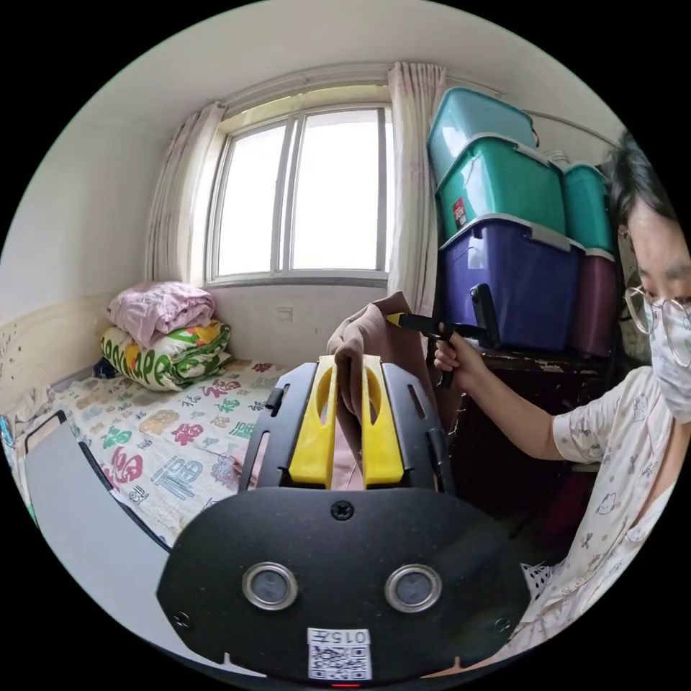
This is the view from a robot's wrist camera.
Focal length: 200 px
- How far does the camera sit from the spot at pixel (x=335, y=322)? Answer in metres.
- I'd estimate 1.317 metres.
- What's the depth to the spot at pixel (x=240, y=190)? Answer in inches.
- The depth is 54.8 inches.
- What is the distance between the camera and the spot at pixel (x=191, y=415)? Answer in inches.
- Depth: 31.5 inches.
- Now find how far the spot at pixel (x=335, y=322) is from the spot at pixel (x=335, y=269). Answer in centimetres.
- Around 43.3 centimetres.
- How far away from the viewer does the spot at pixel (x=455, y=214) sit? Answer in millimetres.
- It's 738 millimetres away.
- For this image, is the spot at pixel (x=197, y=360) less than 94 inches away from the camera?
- yes
